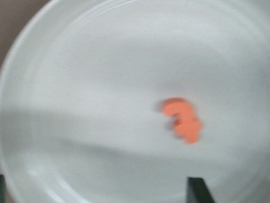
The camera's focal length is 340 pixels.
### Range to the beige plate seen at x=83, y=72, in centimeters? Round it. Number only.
21

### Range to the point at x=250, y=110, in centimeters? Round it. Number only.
22

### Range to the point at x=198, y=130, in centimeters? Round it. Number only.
22

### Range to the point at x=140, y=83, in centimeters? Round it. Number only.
21

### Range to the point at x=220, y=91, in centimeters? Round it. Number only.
22

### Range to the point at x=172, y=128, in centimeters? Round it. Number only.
22

